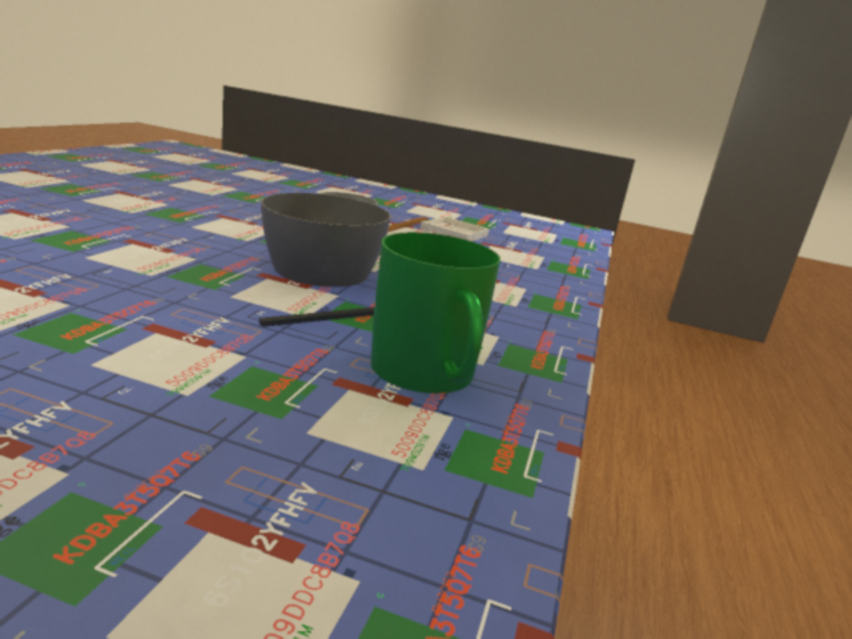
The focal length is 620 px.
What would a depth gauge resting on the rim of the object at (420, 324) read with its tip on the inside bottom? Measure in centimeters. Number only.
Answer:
10.8
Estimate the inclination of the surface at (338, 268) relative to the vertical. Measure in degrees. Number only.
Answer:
17
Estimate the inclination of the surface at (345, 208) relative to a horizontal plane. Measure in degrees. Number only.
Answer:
84
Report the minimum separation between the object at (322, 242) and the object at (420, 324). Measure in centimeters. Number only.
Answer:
13.7
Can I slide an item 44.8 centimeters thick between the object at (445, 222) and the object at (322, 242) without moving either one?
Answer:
No
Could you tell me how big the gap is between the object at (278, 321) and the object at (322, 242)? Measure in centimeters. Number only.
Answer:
7.0
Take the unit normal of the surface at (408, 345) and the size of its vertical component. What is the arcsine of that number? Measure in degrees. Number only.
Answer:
2
